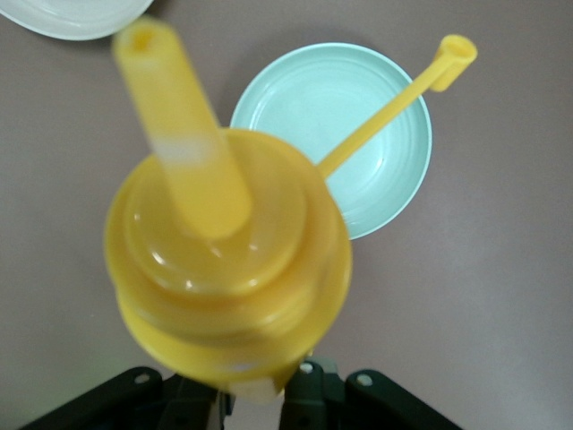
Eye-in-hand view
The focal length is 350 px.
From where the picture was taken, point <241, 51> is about 321 millimeters away.
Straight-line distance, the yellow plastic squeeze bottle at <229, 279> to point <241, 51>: 291 millimeters.
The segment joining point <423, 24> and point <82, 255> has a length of 454 millimeters.
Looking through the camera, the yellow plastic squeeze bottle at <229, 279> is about 87 millimeters away.
